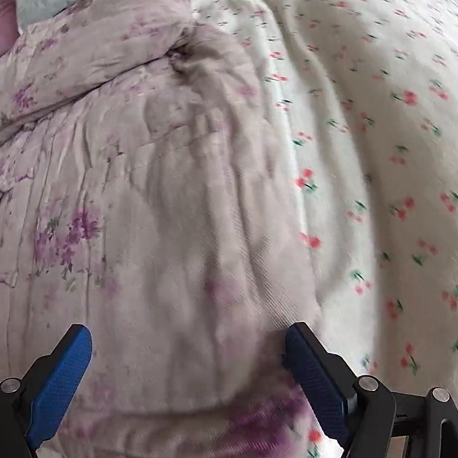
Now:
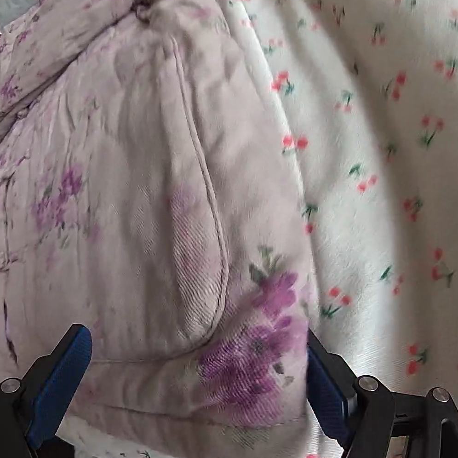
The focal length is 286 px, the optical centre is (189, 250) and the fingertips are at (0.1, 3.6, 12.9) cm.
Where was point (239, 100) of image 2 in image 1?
[279, 201]
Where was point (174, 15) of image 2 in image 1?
[219, 83]
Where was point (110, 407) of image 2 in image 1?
[104, 451]
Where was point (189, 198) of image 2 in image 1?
[234, 291]
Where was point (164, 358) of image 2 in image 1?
[184, 415]
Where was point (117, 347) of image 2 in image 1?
[127, 401]
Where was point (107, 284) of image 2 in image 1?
[123, 342]
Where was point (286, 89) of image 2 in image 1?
[308, 188]
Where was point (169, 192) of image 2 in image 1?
[212, 279]
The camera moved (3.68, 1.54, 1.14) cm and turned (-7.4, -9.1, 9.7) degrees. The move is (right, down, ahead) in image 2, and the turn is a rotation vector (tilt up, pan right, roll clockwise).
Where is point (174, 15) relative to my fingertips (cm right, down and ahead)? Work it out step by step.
In image 1: (219, 83)
Lens distortion: too large to triangulate
Depth by eye ≈ 15.0 cm
Right of the camera ≈ -1.1 cm
Down from the camera ≈ -16.6 cm
Offset = (right, down, depth) − fingertips = (-1.1, -16.6, 15.0) − (0.1, 3.6, 12.9) = (-1.2, -20.2, 2.1) cm
Would the fingertips close on that exact spot? no
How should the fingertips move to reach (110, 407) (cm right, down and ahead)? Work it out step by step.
In image 1: (104, 451)
Lens distortion: noticeable, but triangulation still works here
Corrected for the turn = (104, 451) rotated by (7.4, 9.1, -9.7) degrees = (184, 403)
Disparity in x = 184 − 110 = 74 px
Pixels from centre = 184 − 189 = -5 px
Depth = (focal length × move right − pixels from centre × move ahead) ÷ disparity = (286 × 3.68 − (-5) × 1.14) ÷ 74 = (1052.48 − (-5.7)) ÷ 74 = 1058.18 ÷ 74 = 14.3 cm
Right of the camera ≈ -4.6 cm
Down from the camera ≈ 9.1 cm
Offset = (right, down, depth) − fingertips = (-4.6, 9.1, 14.3) − (0.1, 3.6, 12.9) = (-4.7, 5.5, 1.4) cm
Would the fingertips close on that exact spot? no
